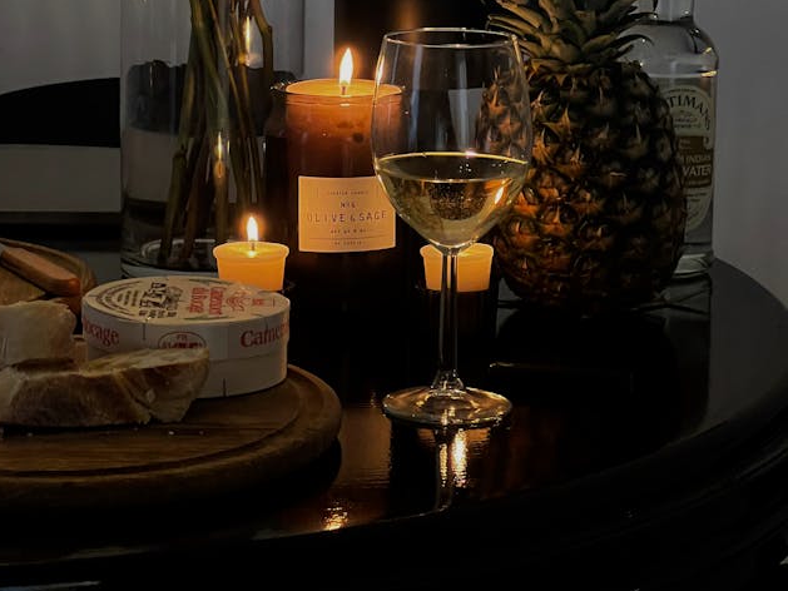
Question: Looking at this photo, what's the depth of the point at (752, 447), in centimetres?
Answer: 132.8 cm.

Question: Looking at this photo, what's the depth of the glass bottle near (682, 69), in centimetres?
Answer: 161.6 cm.

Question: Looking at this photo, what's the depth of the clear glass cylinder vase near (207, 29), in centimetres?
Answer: 154.8 cm.

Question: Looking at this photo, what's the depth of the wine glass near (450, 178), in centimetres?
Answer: 132.5 cm.

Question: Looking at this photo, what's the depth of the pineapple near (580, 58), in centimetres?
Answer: 154.6 cm.

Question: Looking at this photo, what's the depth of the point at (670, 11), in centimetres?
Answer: 163.4 cm.

